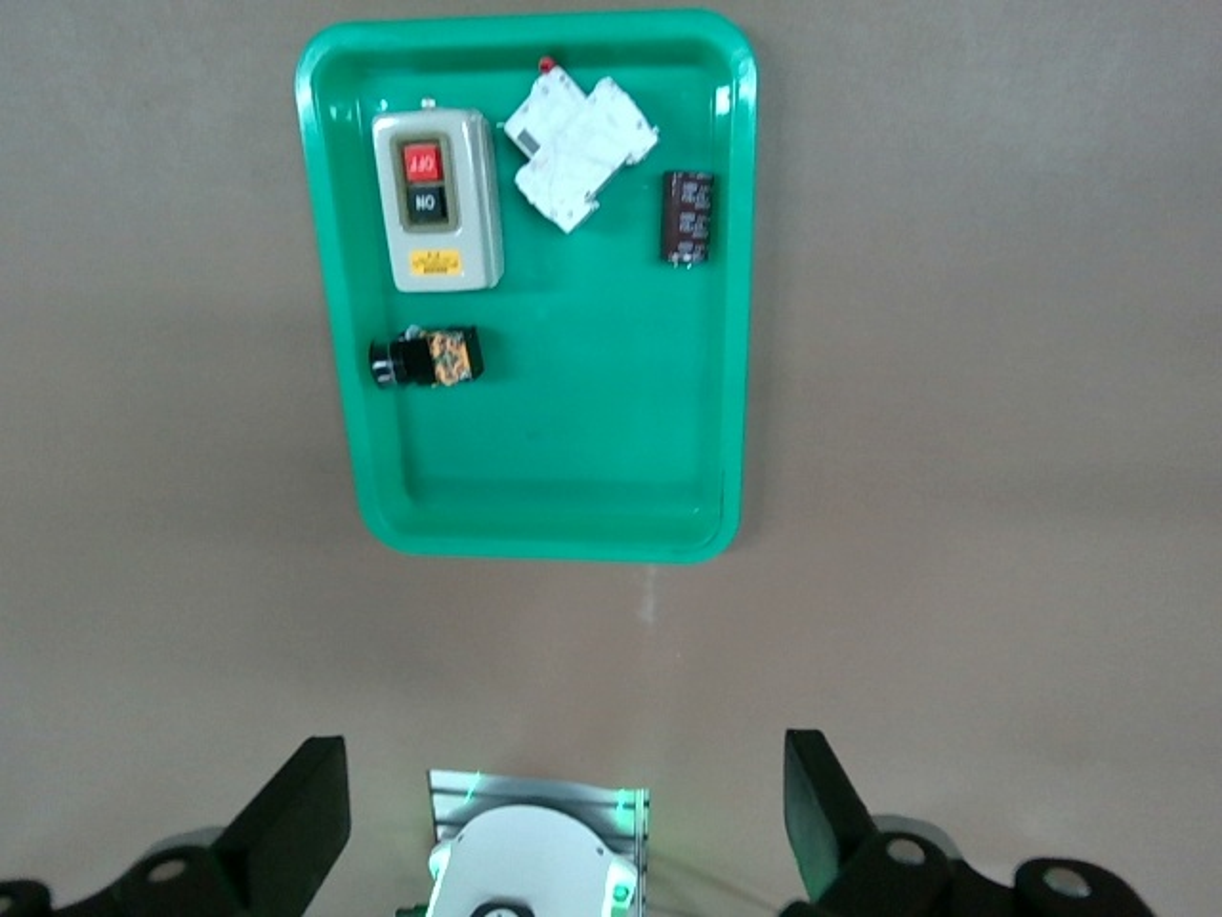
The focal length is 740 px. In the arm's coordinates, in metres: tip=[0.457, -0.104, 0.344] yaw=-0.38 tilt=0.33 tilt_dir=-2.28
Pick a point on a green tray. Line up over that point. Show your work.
Green tray: at (592, 447)
Spot straight below the gripper: (658, 356)
Gap right in the picture: about -0.045 m
Gap up in the picture: about -0.065 m
Picture right, in the arm's axes = (cos(yaw), sin(yaw)) = (cos(-0.38), sin(-0.38)) = (0.929, -0.371)
Picture up, in the arm's axes = (-sin(yaw), cos(yaw)) = (0.371, 0.929)
Move = gap right * picture right + gap up * picture up = -0.045 * (0.929, -0.371) + (-0.065) * (0.371, 0.929) = (-0.066, -0.044) m
Target = tip + move = (0.457, -0.104) + (-0.066, -0.044) = (0.391, -0.148) m
Length of the move = sqrt((-0.066)^2 + (-0.044)^2) = 0.079 m
Lined up before the move (within 0.02 m)? 0.079 >= 0.02, so no
